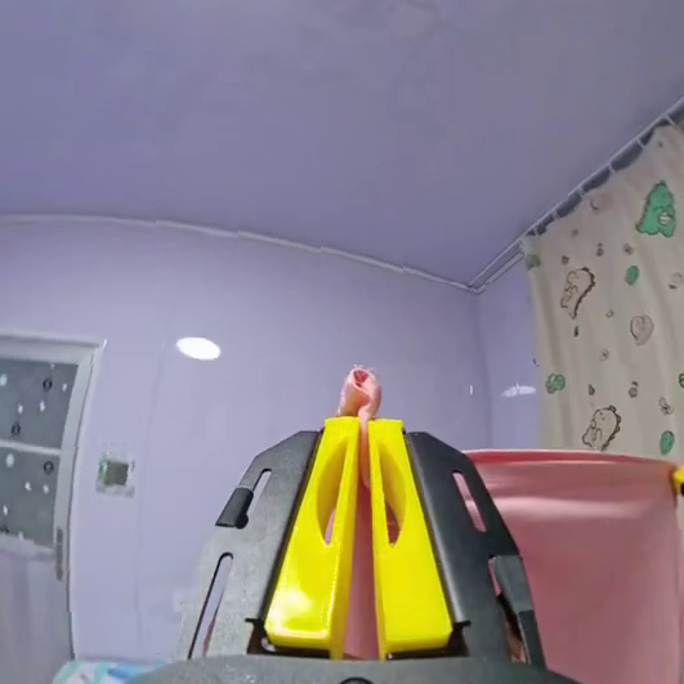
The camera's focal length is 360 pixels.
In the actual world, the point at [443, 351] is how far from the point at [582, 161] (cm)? 138.1
